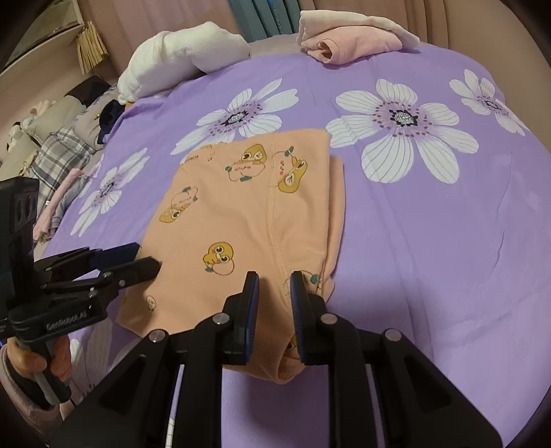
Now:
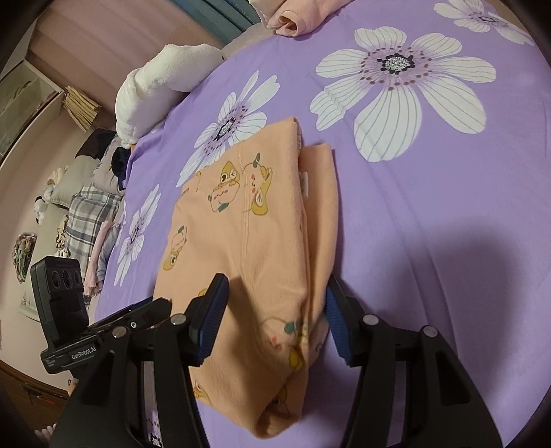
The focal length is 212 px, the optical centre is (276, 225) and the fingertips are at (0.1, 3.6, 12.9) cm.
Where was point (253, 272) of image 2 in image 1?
[280, 233]
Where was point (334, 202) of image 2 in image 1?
[343, 202]
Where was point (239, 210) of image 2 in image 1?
[264, 185]
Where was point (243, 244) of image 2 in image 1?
[268, 211]
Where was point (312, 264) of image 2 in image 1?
[328, 238]
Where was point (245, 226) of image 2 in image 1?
[271, 198]
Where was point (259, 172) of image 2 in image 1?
[290, 161]
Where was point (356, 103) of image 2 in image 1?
[366, 137]
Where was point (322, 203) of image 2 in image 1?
[335, 199]
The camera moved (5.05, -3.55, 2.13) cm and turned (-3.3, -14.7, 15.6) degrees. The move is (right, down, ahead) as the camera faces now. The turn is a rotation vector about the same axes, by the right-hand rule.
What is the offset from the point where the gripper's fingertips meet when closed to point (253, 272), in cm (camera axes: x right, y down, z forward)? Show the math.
Same point in image 1: (280, 233)
Lens distortion: small
Without the rotation = (280, 233) rotated by (3.3, 14.7, -15.6) degrees = (336, 212)
Disparity in x = 336 − 253 = 83 px
Pixels from centre = 336 − 276 = 60 px
Depth = (focal length × move right − pixels from centre × move ahead) ÷ disparity = (212 × 5.05 − 60 × 2.13) ÷ 83 = (1070.6 − 127.8) ÷ 83 = 942.8 ÷ 83 = 11.4 cm
Right of the camera = (x − centre x) × depth ÷ focal length = (253 − 276) × 11.4 ÷ 212 = -1.2 cm
Down from the camera = (y − centre y) × depth ÷ focal length = (272 − 225) × 11.4 ÷ 212 = 2.5 cm
Offset = (right, down, depth) − fingertips = (-1.2, 2.5, 11.4) − (0.1, 3.6, 12.9) = (-1.3, -1.1, -1.5) cm
Between the fingers? maybe
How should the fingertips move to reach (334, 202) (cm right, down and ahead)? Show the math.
Same point in image 1: (343, 202)
Lens distortion: small
Without the rotation = (343, 202) rotated by (3.3, 14.7, -15.6) degrees = (398, 158)
Disparity in x = 398 − 334 = 64 px
Pixels from centre = 398 − 276 = 122 px
Depth = (focal length × move right − pixels from centre × move ahead) ÷ disparity = (212 × 5.05 − 122 × 2.13) ÷ 64 = (1070.6 − 259.86) ÷ 64 = 810.74 ÷ 64 = 12.7 cm
Right of the camera = (x − centre x) × depth ÷ focal length = (334 − 276) × 12.7 ÷ 212 = 3.5 cm
Down from the camera = (y − centre y) × depth ÷ focal length = (202 − 225) × 12.7 ÷ 212 = -1.4 cm
Offset = (right, down, depth) − fingertips = (3.5, -1.4, 12.7) − (0.1, 3.6, 12.9) = (3.4, -5.0, -0.2) cm
Between the fingers? no
